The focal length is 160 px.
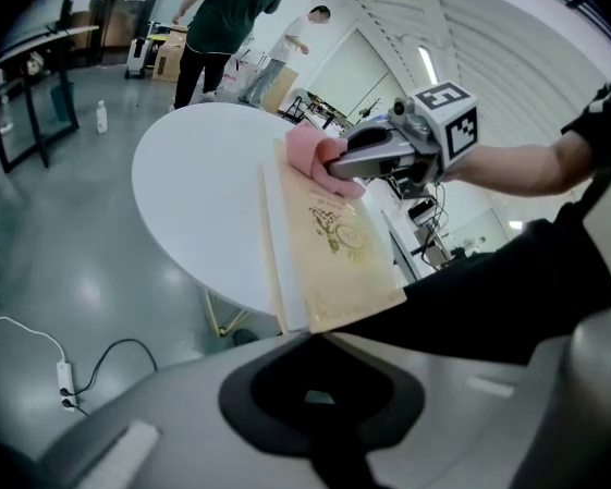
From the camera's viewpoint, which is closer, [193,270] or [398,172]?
[193,270]

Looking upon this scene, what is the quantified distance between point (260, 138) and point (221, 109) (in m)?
0.11

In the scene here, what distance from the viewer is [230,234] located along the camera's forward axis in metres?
0.16

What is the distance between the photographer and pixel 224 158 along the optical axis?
0.678 feet

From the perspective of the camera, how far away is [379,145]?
16.8 centimetres

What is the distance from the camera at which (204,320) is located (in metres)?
0.66

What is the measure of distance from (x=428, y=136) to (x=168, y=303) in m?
0.97

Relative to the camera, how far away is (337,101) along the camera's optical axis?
363.5 centimetres

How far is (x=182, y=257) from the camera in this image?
0.394 feet

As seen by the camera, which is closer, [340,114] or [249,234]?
[249,234]

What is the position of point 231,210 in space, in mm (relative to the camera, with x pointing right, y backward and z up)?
(-82, -173, 38)

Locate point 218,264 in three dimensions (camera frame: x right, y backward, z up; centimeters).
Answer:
(-7.8, -13.8, -1.7)

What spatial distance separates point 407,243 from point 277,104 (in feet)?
13.02

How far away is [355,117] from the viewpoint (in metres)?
4.17

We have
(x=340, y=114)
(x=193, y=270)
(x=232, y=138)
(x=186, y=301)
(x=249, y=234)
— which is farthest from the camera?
(x=340, y=114)

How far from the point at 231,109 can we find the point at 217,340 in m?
0.85

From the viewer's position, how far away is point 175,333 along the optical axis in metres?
0.56

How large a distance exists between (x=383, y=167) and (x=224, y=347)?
2.870ft

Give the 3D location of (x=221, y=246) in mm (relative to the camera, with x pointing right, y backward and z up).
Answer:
(-80, -148, -2)

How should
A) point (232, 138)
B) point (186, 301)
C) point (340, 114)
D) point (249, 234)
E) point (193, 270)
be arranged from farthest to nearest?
point (340, 114)
point (186, 301)
point (232, 138)
point (249, 234)
point (193, 270)

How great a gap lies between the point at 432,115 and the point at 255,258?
242 millimetres

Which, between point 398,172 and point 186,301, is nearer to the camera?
point 398,172

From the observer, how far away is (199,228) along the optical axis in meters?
0.14
